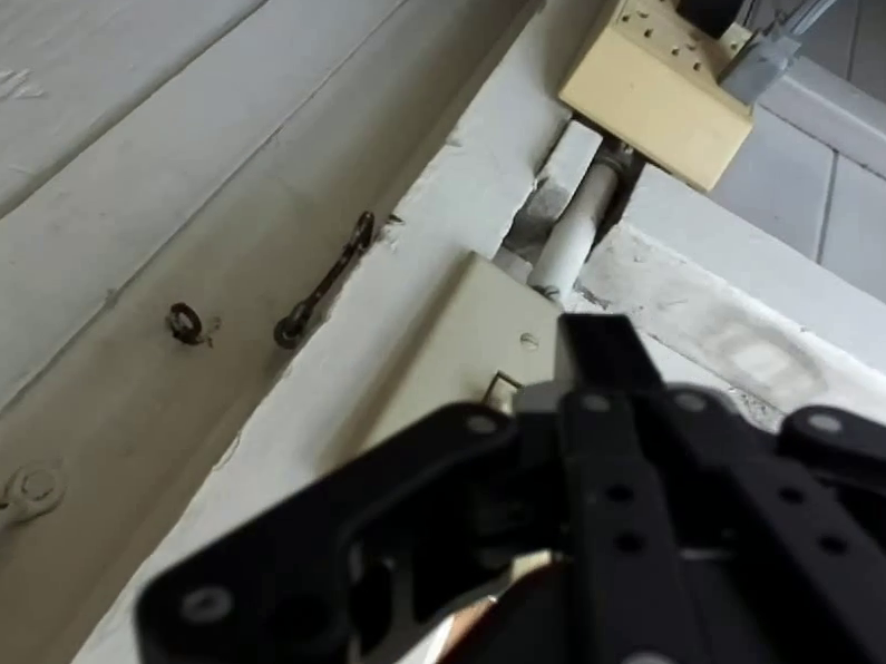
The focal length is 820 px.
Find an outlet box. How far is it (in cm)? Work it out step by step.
Location: (641, 85)
Edges: (595, 25), (750, 130)
Span in the image = sqrt((750 - 595)^2 + (130 - 25)^2) = 187 px
Physical span ≈ 8.7 cm
Depth = focal length * physical span / span in the image = 820 * 8.7 / 187 = 38.1 cm
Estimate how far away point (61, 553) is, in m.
0.266
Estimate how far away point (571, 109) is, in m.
0.392
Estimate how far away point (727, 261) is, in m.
0.357
